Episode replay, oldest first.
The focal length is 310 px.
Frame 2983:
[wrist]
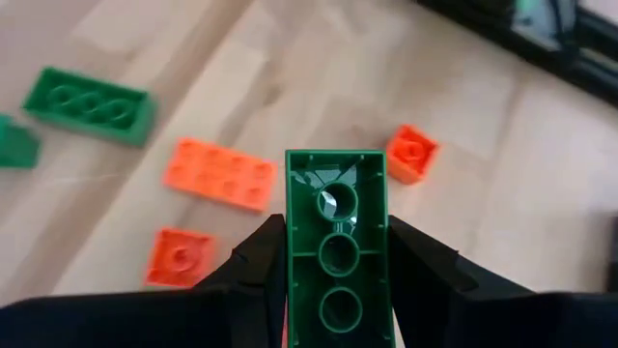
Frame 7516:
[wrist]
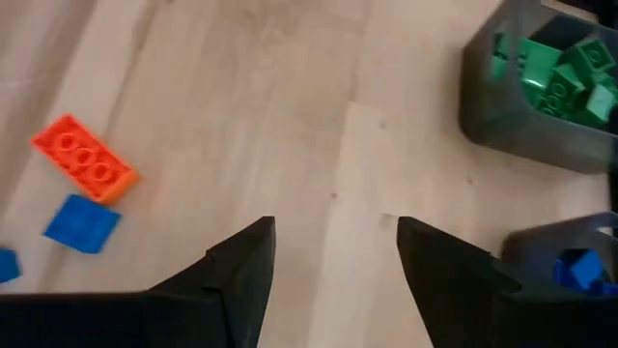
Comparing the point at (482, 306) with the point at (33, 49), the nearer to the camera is the point at (482, 306).
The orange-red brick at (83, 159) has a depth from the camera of 22.5cm.
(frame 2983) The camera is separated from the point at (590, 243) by 25.3cm.
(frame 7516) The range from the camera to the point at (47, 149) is 22.0cm.
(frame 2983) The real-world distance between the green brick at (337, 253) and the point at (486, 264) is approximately 19.0cm.
